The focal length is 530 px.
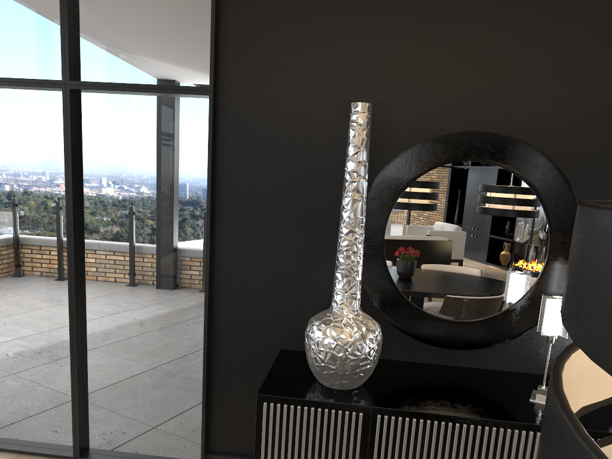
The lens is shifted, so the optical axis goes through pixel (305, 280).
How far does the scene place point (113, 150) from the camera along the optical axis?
2675 millimetres

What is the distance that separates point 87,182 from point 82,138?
22 cm

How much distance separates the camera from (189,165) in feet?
8.69

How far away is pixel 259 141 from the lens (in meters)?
2.59

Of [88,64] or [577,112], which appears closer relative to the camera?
[577,112]

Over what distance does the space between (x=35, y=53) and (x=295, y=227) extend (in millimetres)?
1555

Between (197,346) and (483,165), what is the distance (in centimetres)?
171

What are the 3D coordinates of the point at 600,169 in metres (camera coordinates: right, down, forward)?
(1.36, -0.51, 2.43)

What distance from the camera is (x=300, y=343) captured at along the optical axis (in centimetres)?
276

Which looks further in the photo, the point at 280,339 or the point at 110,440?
the point at 110,440

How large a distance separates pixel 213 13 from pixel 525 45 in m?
1.43

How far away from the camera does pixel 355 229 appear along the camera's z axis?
2199 millimetres

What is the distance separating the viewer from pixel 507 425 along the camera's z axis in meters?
2.10

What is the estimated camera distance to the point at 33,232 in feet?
9.21

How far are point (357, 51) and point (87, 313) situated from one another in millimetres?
1934

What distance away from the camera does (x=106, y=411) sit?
296 centimetres

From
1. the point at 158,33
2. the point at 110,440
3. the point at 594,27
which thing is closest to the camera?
the point at 594,27

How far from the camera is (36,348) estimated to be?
2.94 m

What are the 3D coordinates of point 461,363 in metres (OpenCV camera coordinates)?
(0.79, 0.42, 2.68)

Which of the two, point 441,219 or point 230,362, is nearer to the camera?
point 441,219

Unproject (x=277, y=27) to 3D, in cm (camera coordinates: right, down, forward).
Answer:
(-13, -119, 248)

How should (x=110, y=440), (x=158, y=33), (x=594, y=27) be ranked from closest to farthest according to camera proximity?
(x=594, y=27) → (x=158, y=33) → (x=110, y=440)

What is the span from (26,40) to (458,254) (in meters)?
2.38
